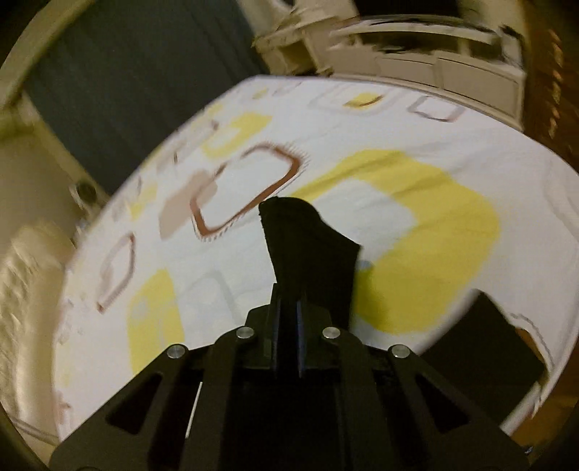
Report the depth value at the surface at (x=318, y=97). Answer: The scene depth at the surface at (x=318, y=97) is 47.9 centimetres.
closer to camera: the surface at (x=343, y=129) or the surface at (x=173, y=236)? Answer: Of the surface at (x=343, y=129) and the surface at (x=173, y=236), the shallower in depth is the surface at (x=343, y=129).
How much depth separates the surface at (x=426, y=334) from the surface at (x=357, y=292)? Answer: The surface at (x=357, y=292) is farther from the camera than the surface at (x=426, y=334) by 5.2 centimetres.
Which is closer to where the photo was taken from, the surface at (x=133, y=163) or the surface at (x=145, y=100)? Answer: Of the surface at (x=133, y=163) and the surface at (x=145, y=100), the one in front from the camera's view is the surface at (x=145, y=100).
